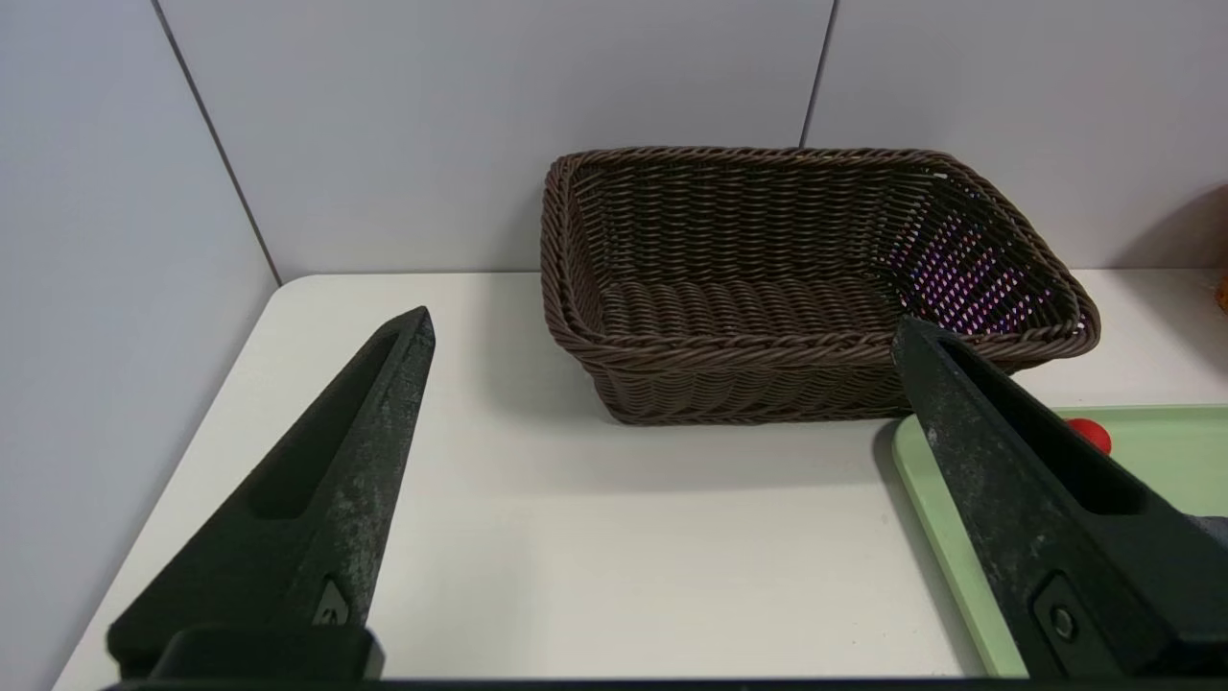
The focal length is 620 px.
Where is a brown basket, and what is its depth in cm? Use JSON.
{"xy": [740, 260], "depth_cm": 47.5}
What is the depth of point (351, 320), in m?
0.458
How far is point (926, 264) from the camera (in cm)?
44.9
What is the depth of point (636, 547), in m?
0.330
